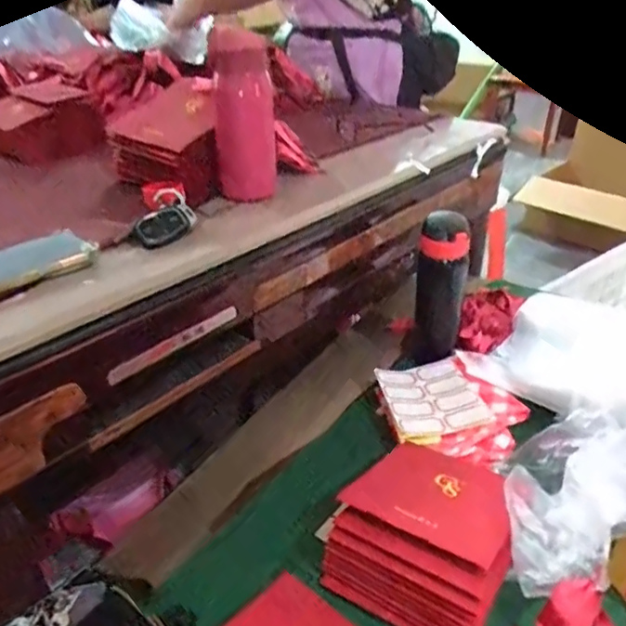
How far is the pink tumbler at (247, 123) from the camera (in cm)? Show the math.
Endpoints: (236, 25), (251, 202)
True size ≈ 19.2 cm
Apparent size = sqrt((251 - 236)^2 + (202 - 25)^2) = 178 px
Focal length ≈ 570 px
Distance = focal length * true size / apparent size = 570 * 19.2 / 178 = 61.5 cm
